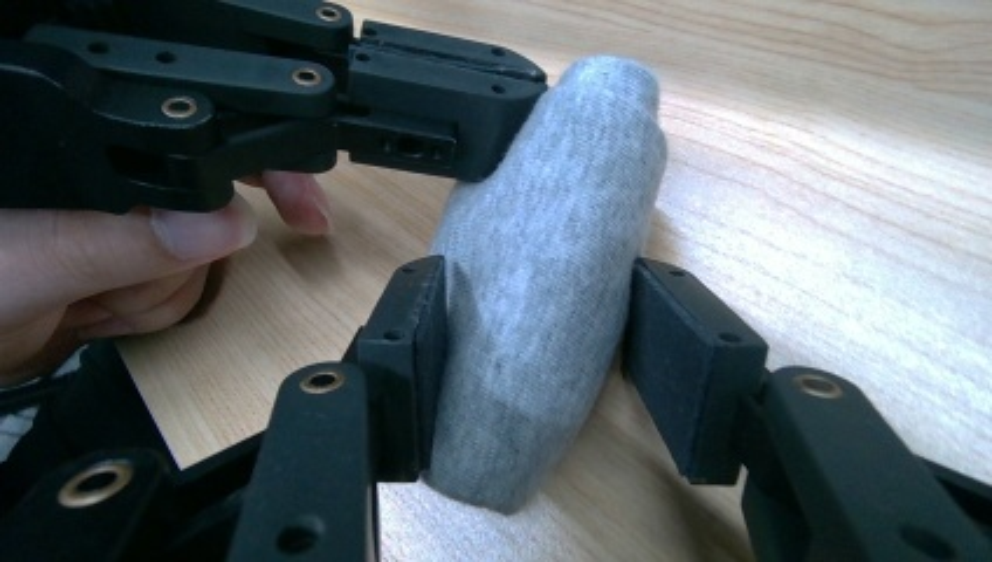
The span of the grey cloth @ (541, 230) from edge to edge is 3.4 centimetres.
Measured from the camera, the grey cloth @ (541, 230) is 8.2 centimetres away.
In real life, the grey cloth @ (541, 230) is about 7.7 centimetres long.
